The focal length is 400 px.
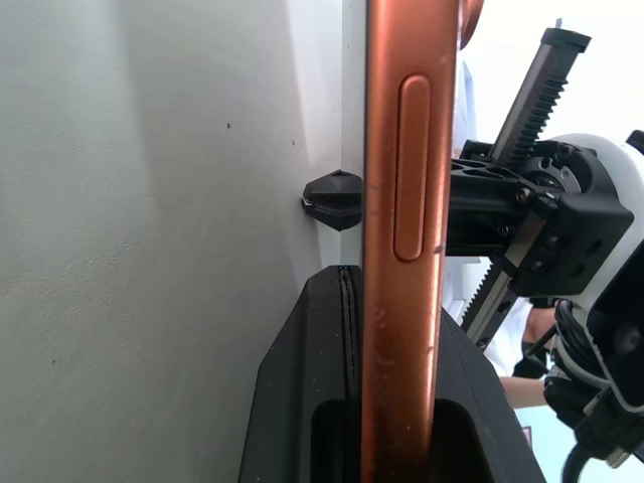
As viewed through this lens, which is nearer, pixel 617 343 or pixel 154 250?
pixel 154 250

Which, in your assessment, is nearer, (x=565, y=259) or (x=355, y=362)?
(x=355, y=362)

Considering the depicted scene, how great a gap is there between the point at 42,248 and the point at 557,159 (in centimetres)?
15.2

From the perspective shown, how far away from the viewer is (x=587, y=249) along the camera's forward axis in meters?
0.12

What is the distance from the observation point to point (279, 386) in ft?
0.20

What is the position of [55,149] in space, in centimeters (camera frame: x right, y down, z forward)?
(-4.7, -1.7, 6.8)

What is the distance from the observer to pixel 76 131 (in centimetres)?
7.2

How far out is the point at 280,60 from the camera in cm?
13.8

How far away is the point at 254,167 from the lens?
0.383 feet

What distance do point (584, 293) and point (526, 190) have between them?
0.04 metres

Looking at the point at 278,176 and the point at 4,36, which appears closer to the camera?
the point at 4,36

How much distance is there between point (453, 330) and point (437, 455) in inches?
0.83

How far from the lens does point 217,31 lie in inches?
4.21

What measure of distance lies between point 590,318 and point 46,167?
0.15 meters

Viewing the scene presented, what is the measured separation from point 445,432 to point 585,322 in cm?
9.4

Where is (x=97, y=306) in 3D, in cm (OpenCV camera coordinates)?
(-4.2, 1.1, 7.3)

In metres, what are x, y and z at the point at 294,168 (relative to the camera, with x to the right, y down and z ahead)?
(-0.010, -0.027, 0.140)

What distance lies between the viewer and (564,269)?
12.6 centimetres

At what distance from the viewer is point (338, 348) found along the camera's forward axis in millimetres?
64

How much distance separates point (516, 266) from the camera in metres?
0.13

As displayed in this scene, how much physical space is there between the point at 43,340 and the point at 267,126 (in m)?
0.09
